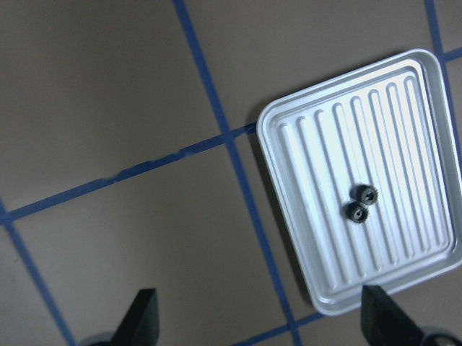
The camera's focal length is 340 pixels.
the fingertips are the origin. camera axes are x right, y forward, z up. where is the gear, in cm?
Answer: (12.7, 21.0, 1.6)
